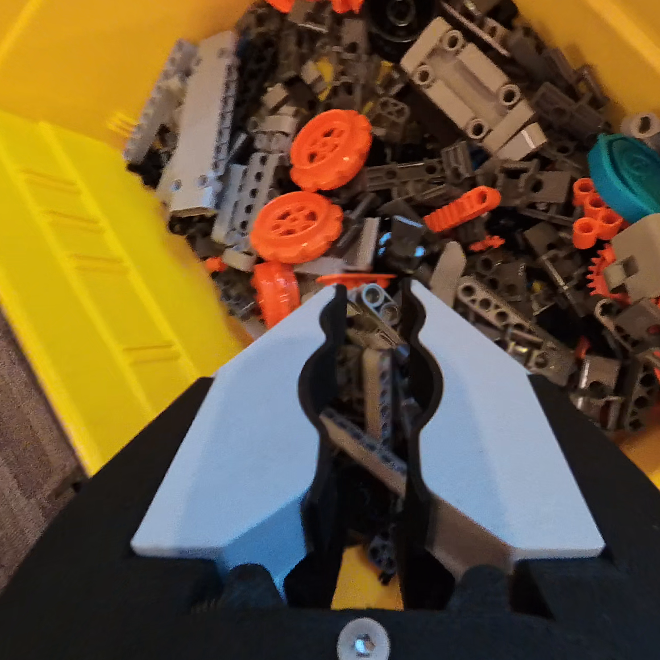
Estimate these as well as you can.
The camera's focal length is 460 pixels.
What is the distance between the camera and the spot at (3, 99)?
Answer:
21.9 centimeters
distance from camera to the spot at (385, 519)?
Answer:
18.5 centimeters
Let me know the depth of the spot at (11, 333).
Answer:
148.7 centimeters
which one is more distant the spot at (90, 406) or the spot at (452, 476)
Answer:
The spot at (90, 406)
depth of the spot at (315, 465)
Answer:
7.7 centimeters
